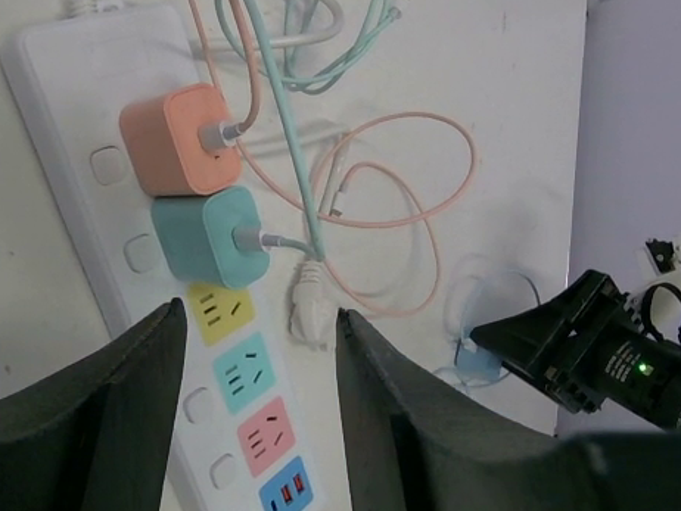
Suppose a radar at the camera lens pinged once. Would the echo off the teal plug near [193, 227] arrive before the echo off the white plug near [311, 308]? yes
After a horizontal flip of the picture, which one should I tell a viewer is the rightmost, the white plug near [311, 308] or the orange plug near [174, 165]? the orange plug
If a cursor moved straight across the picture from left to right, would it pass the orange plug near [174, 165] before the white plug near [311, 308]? yes
